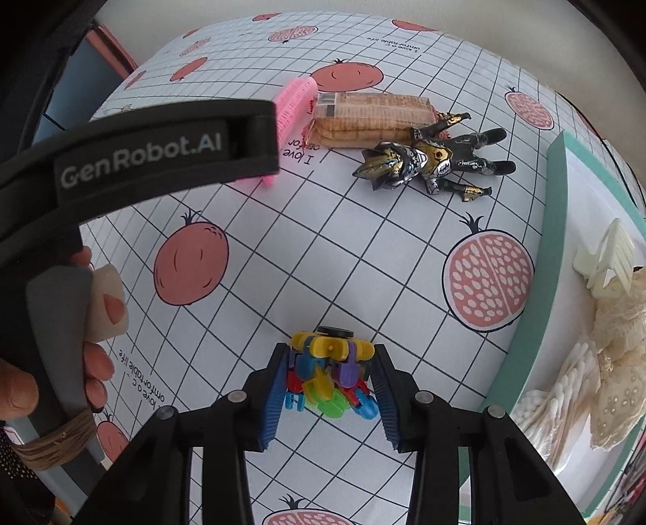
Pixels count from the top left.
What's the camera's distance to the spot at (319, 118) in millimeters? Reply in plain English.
Roughly 151 mm.
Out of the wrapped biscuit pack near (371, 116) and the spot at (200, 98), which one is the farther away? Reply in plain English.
My answer is the spot at (200, 98).
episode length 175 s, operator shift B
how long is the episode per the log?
175 s
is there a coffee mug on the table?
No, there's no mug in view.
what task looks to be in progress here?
Someone seems to be using a hand-held gripper to pick up a small multicolored toy.
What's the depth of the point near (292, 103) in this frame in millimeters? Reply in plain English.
Its depth is about 150 mm.
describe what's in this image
A hand-held gripper is over a white grid-patterned cover with fruit prints, with a colorful plastic toy between its jaws, a black and gold figure, a clear-wrapped pack and a pink item further back, and a teal-rimmed tray holding pale items on the right.
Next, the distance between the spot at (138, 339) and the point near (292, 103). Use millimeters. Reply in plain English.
My estimate is 221 mm.
